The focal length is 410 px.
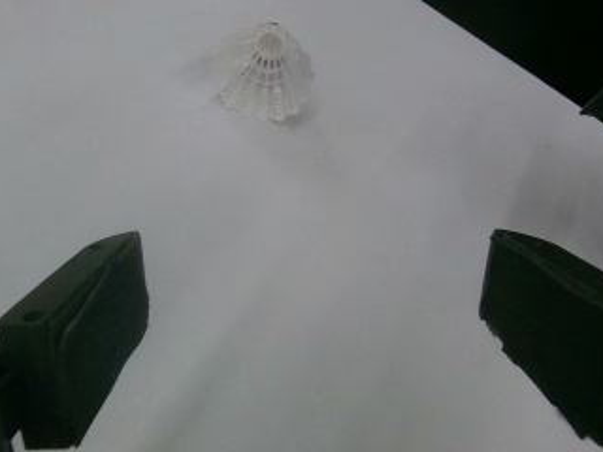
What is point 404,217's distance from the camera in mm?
273

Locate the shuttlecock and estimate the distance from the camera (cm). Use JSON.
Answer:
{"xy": [268, 76], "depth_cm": 29.1}

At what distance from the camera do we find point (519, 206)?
1.027ft

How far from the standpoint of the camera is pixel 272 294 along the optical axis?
21.7 cm

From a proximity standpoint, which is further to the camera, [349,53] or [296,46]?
[349,53]

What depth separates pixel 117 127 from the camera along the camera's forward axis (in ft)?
0.766

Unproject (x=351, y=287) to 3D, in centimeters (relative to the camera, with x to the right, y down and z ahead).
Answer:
(2.8, 3.5, 23.5)

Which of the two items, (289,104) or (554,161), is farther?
(554,161)

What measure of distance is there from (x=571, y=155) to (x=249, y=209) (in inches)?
11.54

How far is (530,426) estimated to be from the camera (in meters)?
0.231

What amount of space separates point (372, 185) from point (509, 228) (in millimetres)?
106

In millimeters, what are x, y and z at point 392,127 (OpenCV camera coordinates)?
(67, -74, 310)

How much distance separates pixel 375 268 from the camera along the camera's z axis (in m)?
0.247

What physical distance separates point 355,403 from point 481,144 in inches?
9.08

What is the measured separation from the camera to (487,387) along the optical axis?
23.3 cm

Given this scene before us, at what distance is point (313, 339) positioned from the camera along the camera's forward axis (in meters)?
0.213

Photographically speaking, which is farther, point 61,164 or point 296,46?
point 296,46

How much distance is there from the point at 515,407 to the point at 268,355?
0.470 feet
